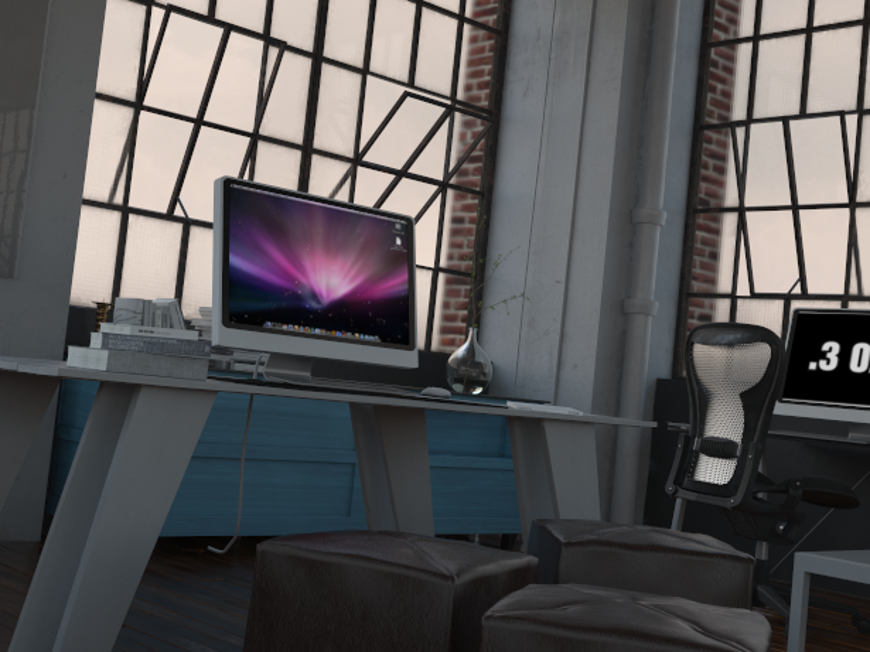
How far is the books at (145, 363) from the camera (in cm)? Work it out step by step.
Edges: (67, 356), (208, 369)
Physical size ≈ 34.1 cm
Size in the image = √((208 − 67)² + (369 − 356)²) = 142 px
Focal length ≈ 1250 px
Depth = focal length × physical size / size in the image = 1250 × 34.1 / 142 = 300.2 cm
